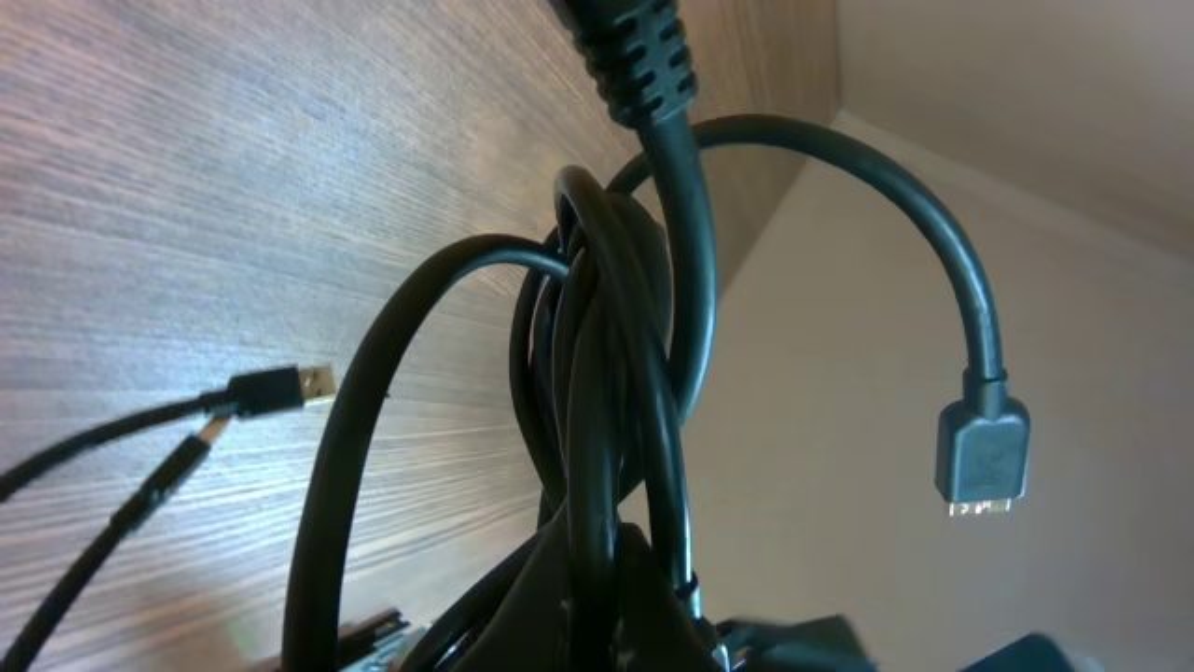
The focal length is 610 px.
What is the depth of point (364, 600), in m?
0.52
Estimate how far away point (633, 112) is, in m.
0.09
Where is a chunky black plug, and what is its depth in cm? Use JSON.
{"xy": [984, 420], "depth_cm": 14.7}
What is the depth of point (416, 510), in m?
0.50
